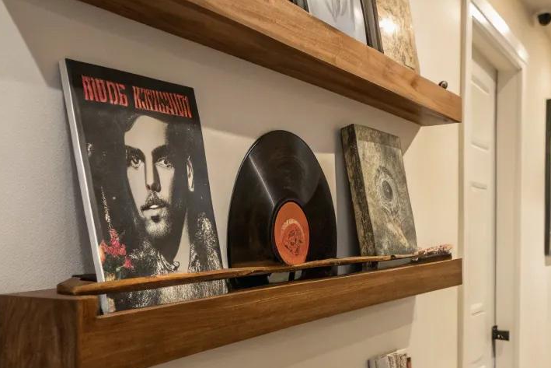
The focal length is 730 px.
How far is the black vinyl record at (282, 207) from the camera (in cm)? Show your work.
Edges: (282, 130), (282, 264)
True size ≈ 23.5 cm
Size in pixels = 264 - 130 = 134 px
Depth = focal length * true size / size in pixels = 730 * 23.5 / 134 = 128.0 cm
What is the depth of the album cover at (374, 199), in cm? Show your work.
Edges: (368, 127), (390, 256)
True size ≈ 29.2 cm
Size in pixels = sqrt((390 - 368)^2 + (256 - 127)^2) = 131 px
Depth = focal length * true size / size in pixels = 730 * 29.2 / 131 = 162.7 cm
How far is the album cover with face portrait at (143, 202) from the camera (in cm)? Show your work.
Edges: (126, 72), (164, 305)
True size ≈ 29.9 cm
Size in pixels = sqrt((164 - 126)^2 + (305 - 72)^2) = 236 px
Depth = focal length * true size / size in pixels = 730 * 29.9 / 236 = 92.5 cm
